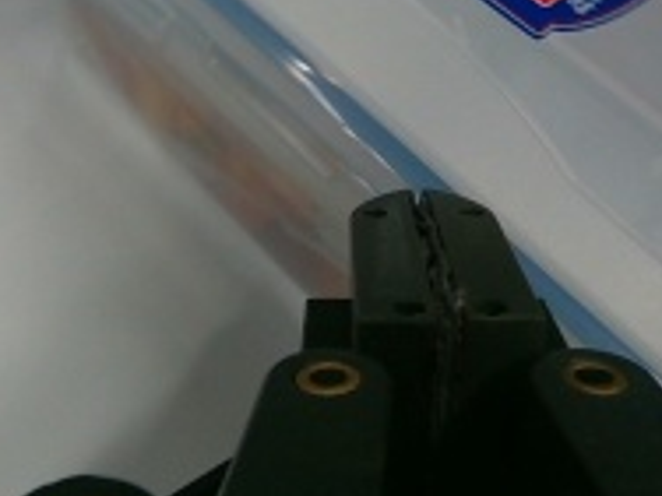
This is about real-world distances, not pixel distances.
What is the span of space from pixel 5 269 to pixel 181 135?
51 mm

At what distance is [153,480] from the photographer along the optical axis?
0.15 meters

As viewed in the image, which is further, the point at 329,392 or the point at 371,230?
the point at 371,230

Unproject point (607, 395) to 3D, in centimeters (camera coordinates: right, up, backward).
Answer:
(2.6, -1.4, -7.1)

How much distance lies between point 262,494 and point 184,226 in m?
0.12

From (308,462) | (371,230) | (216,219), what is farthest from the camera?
(216,219)

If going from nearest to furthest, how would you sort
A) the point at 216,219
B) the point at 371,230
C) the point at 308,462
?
the point at 308,462, the point at 371,230, the point at 216,219

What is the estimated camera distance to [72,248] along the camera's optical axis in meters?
0.17

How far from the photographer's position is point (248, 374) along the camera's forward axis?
161mm

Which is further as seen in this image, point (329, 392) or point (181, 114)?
point (181, 114)

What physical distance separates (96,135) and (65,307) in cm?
4.6

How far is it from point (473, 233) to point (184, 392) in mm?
83

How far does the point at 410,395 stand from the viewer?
0.08 m

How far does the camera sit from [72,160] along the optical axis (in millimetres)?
181

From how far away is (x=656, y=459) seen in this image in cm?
6.3

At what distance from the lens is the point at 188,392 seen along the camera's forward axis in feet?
0.52

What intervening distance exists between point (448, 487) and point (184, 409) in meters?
0.09

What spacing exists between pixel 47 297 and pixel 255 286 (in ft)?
0.14

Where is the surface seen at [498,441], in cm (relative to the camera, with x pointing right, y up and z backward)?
(1.8, -2.1, -8.1)

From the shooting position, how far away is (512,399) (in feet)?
0.26

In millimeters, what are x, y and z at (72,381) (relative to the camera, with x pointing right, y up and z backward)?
(-52, -27, -155)

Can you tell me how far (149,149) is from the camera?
0.19 m

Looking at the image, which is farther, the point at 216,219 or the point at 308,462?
the point at 216,219
